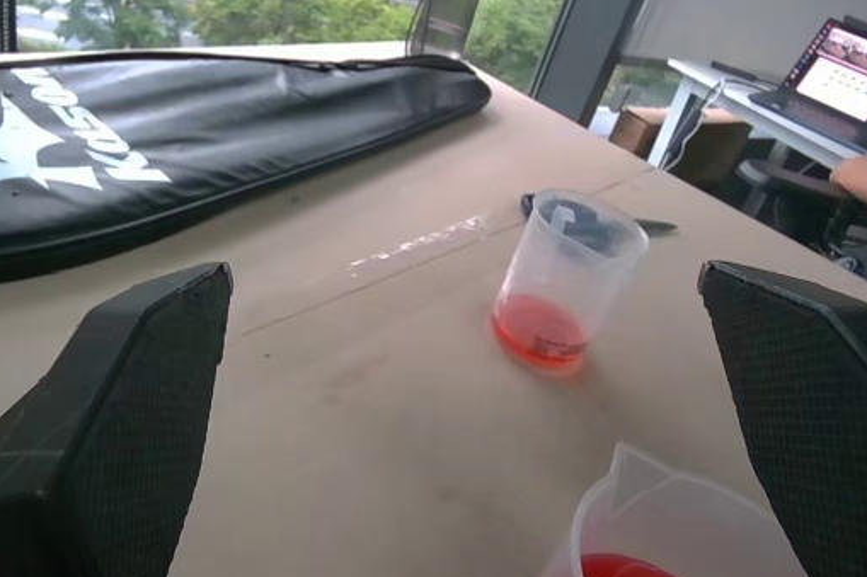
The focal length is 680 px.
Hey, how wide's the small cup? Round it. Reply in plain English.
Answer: Something like 6 cm.
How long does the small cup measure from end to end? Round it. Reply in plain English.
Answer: That's around 11 cm.
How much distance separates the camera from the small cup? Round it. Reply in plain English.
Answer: Approximately 39 cm.
